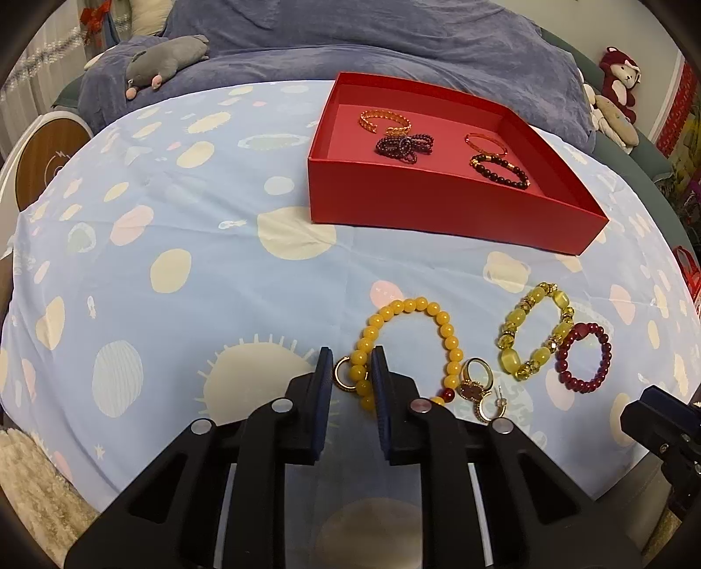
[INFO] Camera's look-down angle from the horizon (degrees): 57 deg
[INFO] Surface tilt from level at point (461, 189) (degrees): 89 deg
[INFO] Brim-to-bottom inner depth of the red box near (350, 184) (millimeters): 48 mm
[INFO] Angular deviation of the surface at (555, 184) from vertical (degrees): 0 deg
